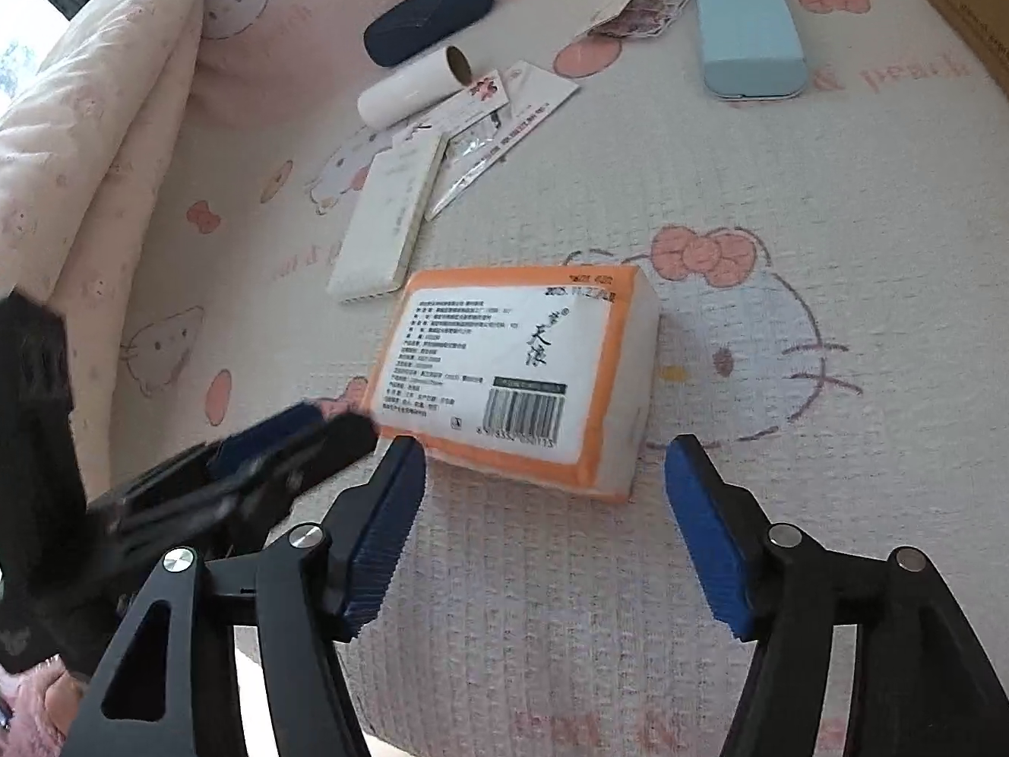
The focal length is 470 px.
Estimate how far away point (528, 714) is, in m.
0.142
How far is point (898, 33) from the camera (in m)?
0.194
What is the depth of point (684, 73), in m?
0.257
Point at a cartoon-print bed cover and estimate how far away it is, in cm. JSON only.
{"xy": [807, 491], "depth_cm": 14.1}
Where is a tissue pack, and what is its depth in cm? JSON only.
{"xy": [518, 369], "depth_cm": 15.9}
